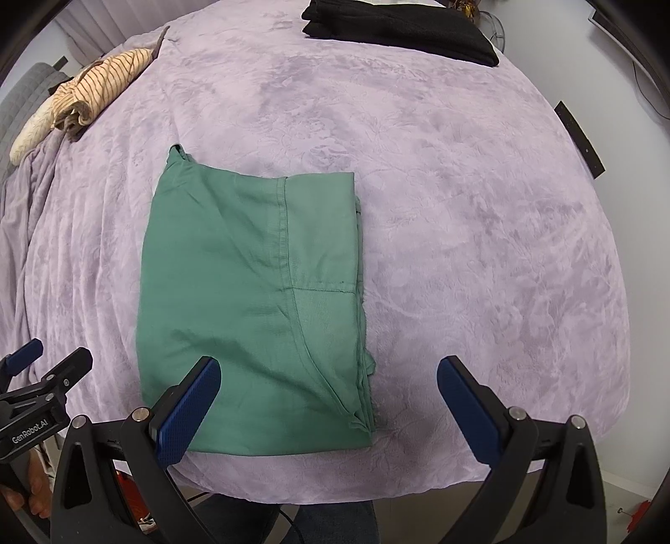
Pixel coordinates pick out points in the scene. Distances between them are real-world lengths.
<question>Distance between point <348, 226> and point <382, 276> please</question>
<answer>~6 centimeters.</answer>
<question>What depth would a depth sensor at the camera report for point <382, 276>?</question>
<answer>~25 centimeters.</answer>
<question>What's the distance from my viewpoint to point <219, 425>?</question>
<answer>~22 centimeters.</answer>
